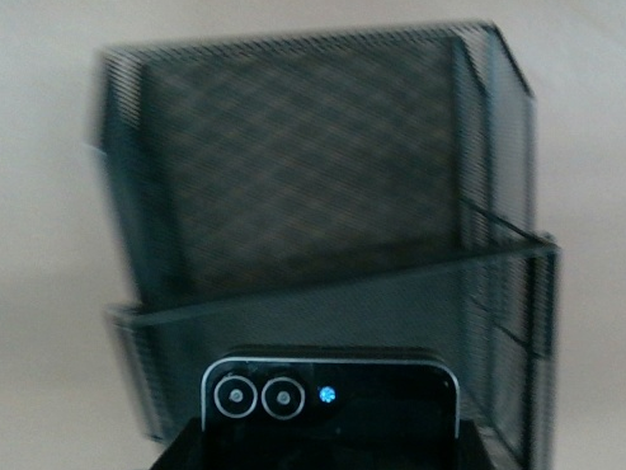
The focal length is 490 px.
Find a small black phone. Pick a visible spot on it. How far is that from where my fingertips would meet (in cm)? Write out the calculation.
Where the fingertips would meet: at (336, 440), depth ≈ 16.4 cm
Small black phone: at (330, 468), depth ≈ 13.7 cm
Forward = object depth - fingertip depth = 13.7 - 16.4 = -2.7 cm
Right of the fingertips ≈ 0.0 cm
Down from the fingertips ≈ -0.2 cm
Straight-line distance = sqrt(forward^2 + right^2 + down^2) = sqrt((-2.7)^2 + 0.0^2 + (-0.2)^2) = 2.7 cm
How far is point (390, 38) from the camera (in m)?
0.377
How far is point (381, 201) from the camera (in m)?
0.415
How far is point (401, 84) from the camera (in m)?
0.389
